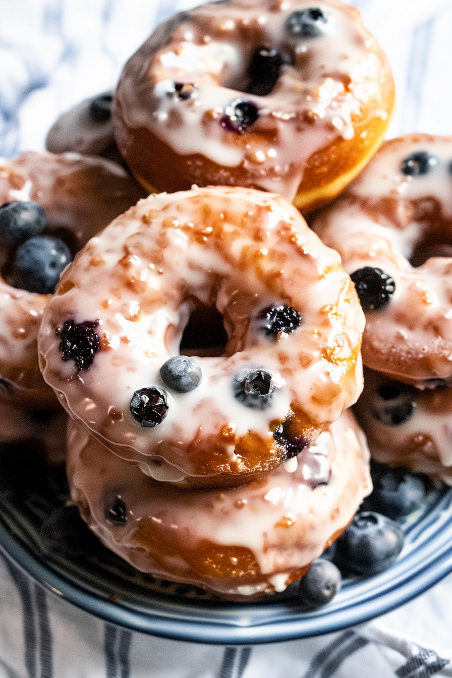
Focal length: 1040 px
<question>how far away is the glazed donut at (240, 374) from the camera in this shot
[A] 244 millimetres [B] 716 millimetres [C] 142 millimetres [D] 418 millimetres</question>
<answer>[A]</answer>
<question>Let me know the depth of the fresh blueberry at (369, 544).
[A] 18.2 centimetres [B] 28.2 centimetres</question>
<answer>[B]</answer>
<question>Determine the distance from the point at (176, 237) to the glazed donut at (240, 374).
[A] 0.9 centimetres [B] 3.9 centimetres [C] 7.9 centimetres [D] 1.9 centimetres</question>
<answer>[B]</answer>
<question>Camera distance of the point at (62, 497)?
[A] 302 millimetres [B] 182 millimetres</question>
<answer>[A]</answer>
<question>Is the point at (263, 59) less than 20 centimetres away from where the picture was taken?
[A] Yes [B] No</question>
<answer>[B]</answer>
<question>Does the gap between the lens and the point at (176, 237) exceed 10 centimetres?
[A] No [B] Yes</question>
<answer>[B]</answer>
